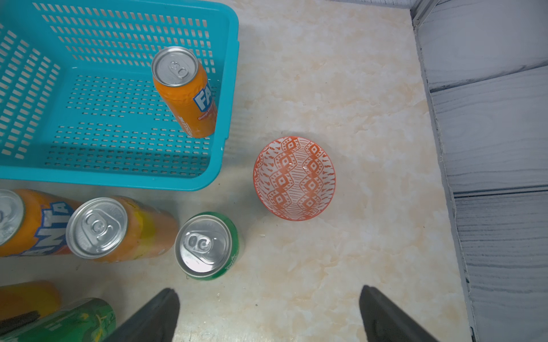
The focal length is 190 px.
> Is the gripper's left side, from the camera's view, the side facing the orange can at (181,83)?
Options: no | yes
yes
> If someone slid the orange can at (181,83) farther out on the gripper's same side, would it move right or left as seen by the camera?
Options: left | right
left
> Is the left half of the image free of the part of the turquoise basket at (90,127)?
Options: yes | no
no
> If something struck the turquoise basket at (90,127) on its left as seen in the photo, would the turquoise basket at (90,127) move toward the middle or the edge of the frame?
Options: the middle | the edge
the middle
